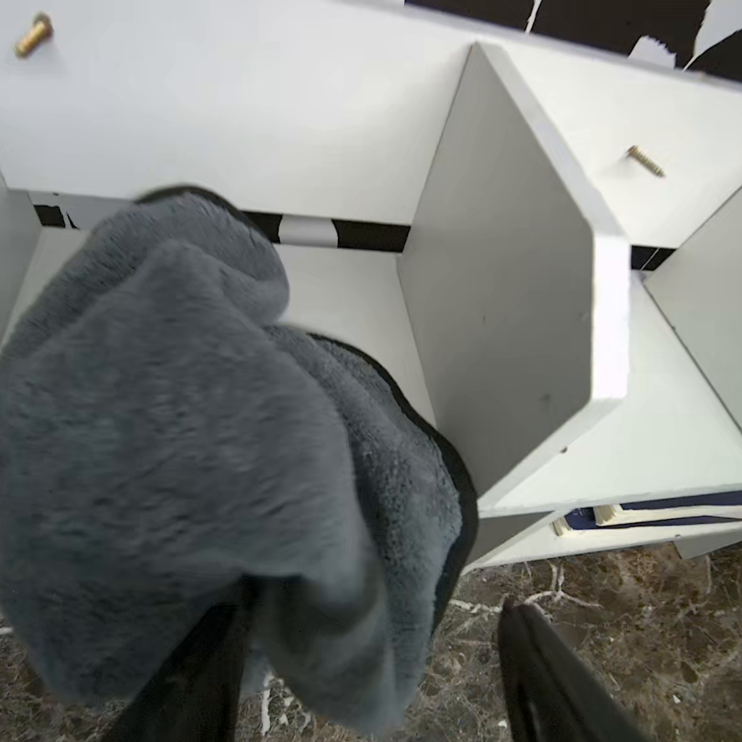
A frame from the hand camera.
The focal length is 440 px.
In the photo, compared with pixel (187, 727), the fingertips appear higher.
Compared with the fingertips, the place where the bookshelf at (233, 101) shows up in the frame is higher.
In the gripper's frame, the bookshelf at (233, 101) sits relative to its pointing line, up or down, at 0.101m up.
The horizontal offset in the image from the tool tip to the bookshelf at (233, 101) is 0.056m left.
